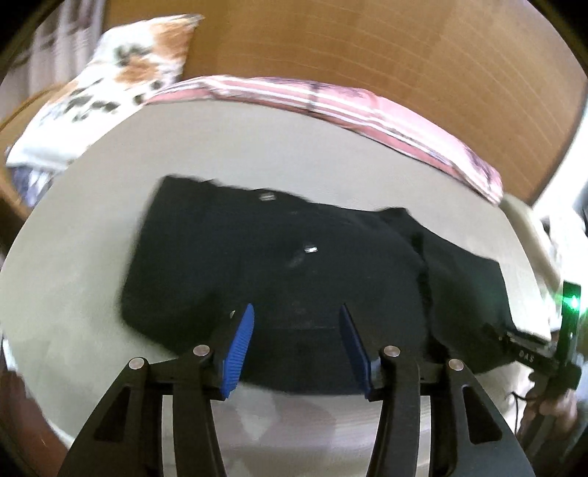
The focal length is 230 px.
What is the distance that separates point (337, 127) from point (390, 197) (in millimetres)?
228

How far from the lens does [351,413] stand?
150mm

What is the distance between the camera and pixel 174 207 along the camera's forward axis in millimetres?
170

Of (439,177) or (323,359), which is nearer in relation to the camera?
(323,359)

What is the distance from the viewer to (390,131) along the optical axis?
1.437 feet

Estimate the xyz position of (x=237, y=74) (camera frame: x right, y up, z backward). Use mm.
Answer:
(-173, 518, -511)

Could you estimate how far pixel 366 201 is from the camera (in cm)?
32.2

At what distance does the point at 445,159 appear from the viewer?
0.459 meters

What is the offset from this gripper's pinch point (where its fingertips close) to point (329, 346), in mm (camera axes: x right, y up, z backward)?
(29, -49, -49)

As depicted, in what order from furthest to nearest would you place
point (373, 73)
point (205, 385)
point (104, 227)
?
point (373, 73) → point (104, 227) → point (205, 385)

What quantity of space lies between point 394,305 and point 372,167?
0.273 meters

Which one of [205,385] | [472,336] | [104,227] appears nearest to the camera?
[205,385]

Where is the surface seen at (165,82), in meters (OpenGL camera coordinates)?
(-0.373, 0.477, -0.439)

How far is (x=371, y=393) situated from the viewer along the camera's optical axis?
63 mm

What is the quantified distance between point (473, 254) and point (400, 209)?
0.202 m

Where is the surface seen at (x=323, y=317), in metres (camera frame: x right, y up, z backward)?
(0.025, -0.062, -0.195)

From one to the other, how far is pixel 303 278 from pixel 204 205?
0.111 meters

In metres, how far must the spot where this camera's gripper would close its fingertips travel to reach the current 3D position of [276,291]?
0.067

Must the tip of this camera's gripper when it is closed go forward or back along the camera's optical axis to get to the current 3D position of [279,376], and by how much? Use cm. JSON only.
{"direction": "forward", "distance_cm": 2.3}

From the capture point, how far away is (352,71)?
48.0cm

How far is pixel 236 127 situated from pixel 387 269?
13.64 inches

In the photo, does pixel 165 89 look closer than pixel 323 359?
No

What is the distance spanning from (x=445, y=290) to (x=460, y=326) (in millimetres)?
54

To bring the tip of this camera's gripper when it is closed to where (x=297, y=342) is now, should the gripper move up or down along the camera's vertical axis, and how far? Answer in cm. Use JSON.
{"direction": "down", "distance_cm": 4.3}

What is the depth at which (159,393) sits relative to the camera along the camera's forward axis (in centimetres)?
6.1

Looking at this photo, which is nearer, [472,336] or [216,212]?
[216,212]

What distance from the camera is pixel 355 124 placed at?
445 mm
